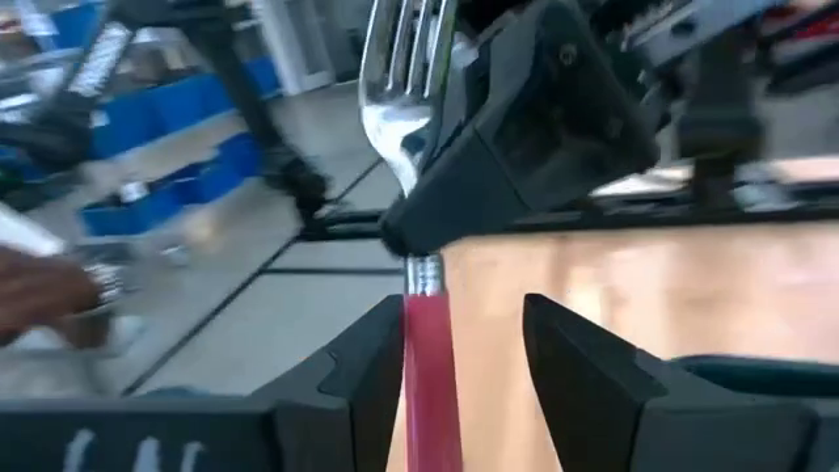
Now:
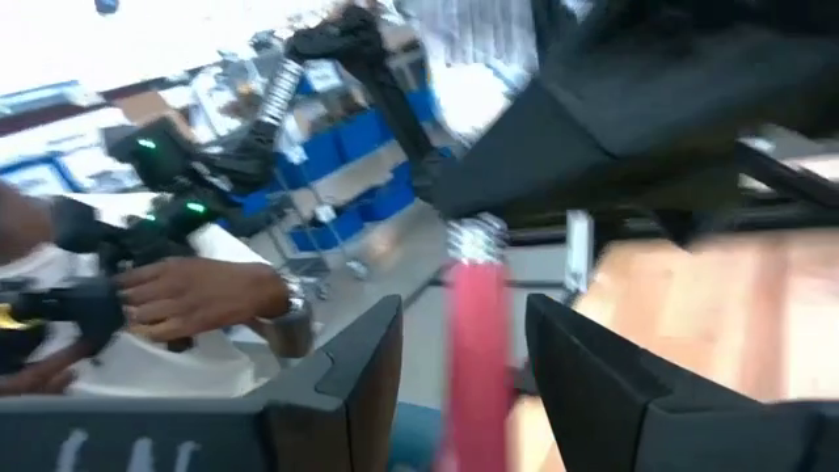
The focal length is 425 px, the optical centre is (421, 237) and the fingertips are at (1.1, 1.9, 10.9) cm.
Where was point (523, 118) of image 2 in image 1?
[466, 173]
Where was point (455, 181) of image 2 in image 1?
[416, 224]
